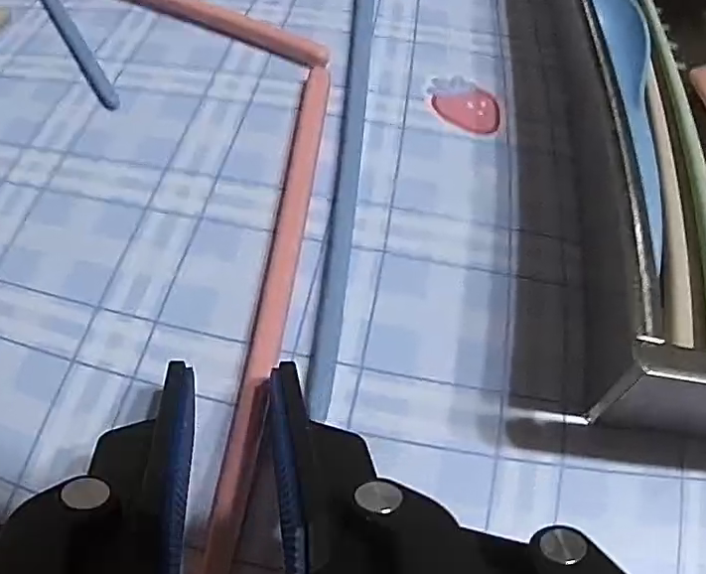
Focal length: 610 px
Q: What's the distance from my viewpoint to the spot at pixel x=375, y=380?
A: ~143 mm
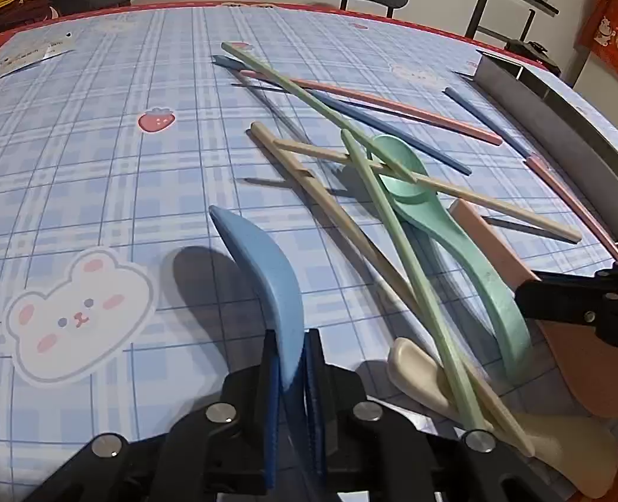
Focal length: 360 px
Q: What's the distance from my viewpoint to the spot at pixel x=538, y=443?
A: ~115 mm
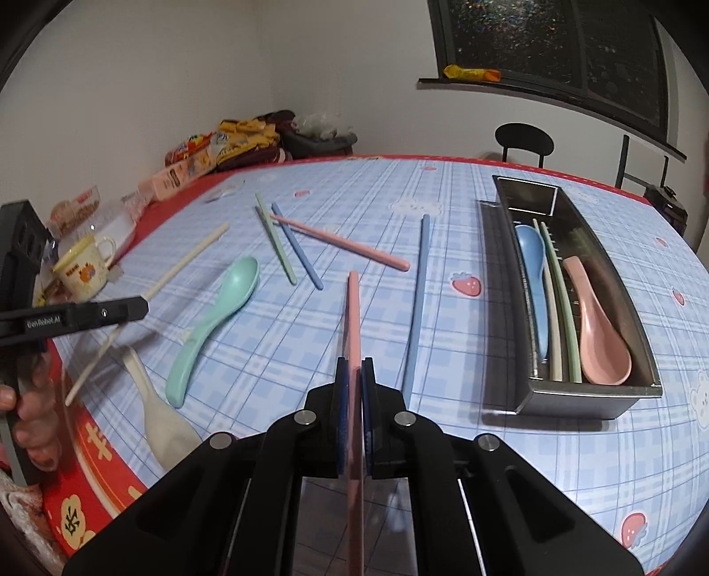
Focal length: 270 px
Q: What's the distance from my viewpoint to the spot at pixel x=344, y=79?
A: ~974 mm
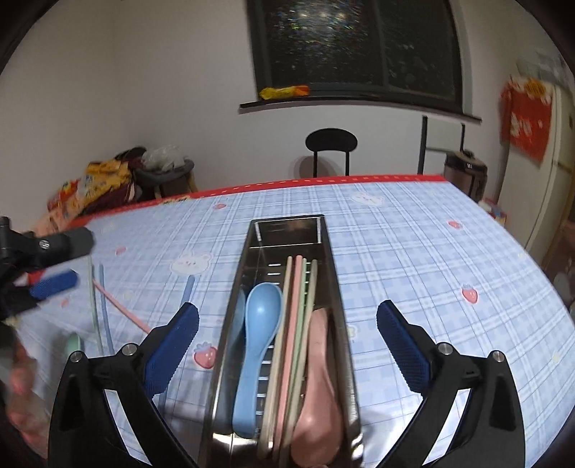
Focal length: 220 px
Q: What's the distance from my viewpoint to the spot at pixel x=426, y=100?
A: ~1005 mm
